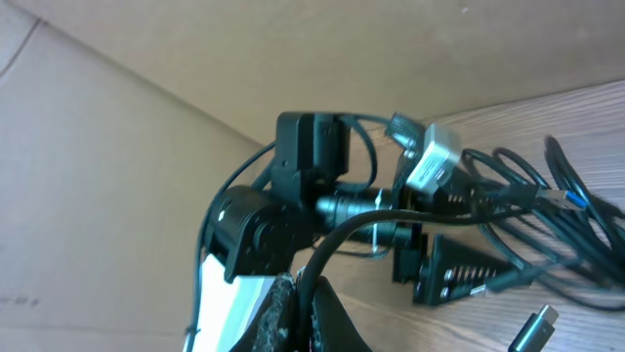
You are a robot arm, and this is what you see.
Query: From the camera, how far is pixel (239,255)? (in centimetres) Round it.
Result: 24
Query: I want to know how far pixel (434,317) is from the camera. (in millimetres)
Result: 508
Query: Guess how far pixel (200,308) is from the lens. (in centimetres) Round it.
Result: 28
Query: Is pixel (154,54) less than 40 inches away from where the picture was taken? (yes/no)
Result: Yes.
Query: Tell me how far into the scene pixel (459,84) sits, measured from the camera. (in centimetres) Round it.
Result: 54
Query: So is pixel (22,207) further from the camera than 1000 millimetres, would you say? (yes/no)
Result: No.
